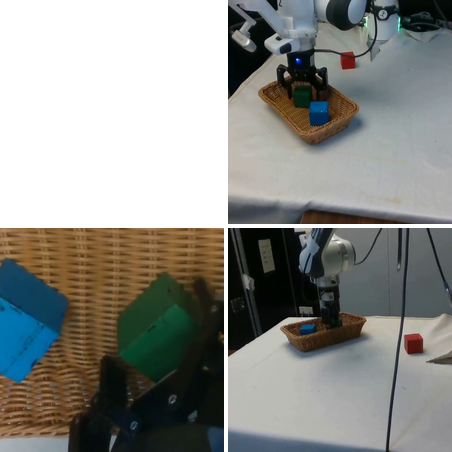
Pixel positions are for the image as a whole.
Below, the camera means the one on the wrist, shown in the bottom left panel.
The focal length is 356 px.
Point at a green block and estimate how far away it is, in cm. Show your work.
Pixel: (154, 337)
Edges: (128, 363), (189, 294)
Apparent size = √((189 − 128)² + (363 − 294)²) = 92 px
Physical size ≈ 6.2 cm
Distance from the camera = focal length × physical size / apparent size = 356 × 6.2 / 92 = 24.0 cm
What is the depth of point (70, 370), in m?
0.300
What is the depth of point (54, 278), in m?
0.252
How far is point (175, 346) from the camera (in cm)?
22.5
